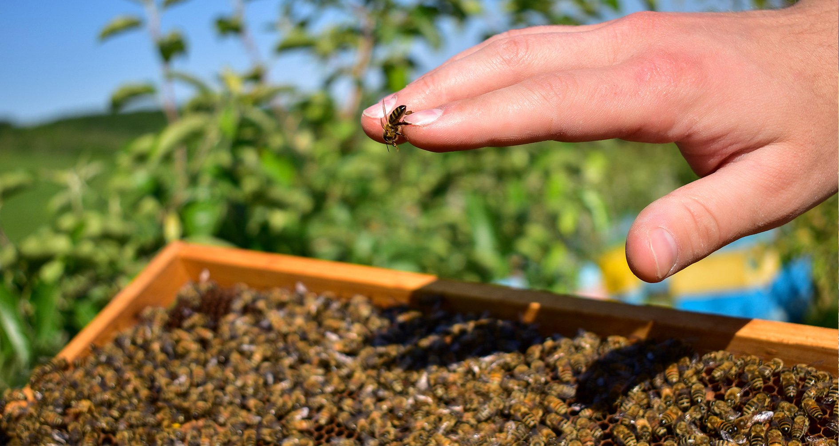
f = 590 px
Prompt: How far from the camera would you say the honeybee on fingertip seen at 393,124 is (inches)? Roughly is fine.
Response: 6 in

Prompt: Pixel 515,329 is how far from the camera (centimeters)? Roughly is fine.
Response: 20 cm

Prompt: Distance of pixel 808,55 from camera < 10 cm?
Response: no

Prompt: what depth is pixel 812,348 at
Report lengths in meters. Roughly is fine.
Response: 0.16 m

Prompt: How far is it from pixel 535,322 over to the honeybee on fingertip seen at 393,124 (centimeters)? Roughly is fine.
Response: 8 cm

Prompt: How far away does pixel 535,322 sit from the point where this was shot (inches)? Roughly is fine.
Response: 8 in

